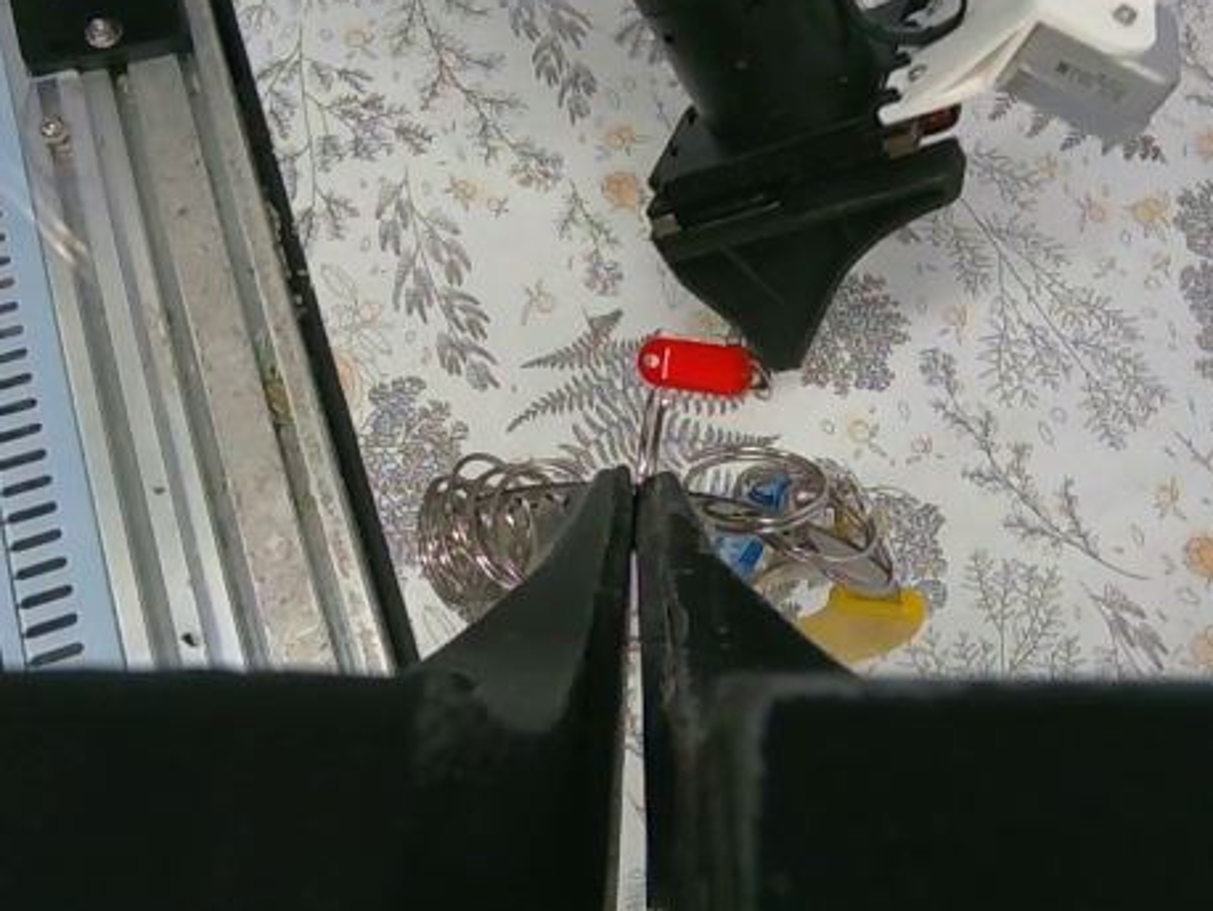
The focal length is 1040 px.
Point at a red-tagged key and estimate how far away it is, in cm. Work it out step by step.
Pixel: (674, 361)
Endpoints: (639, 359), (760, 374)
Span in pixels = √((760 − 639)² + (374 − 359)²) = 122 px
Physical span ≈ 5.1 cm
Distance from the camera = focal length × physical span / span in pixels = 1040 × 5.1 / 122 = 43.5 cm
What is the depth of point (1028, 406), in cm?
45.0
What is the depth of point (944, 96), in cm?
28.3
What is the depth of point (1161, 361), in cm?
46.6
